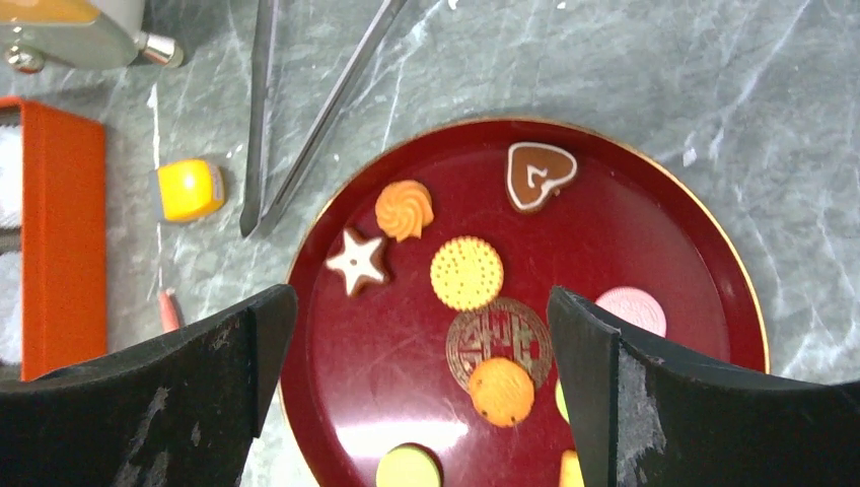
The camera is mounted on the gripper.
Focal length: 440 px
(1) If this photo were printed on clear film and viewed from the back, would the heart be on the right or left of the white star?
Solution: Left.
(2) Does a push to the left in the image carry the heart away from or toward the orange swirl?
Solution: Toward.
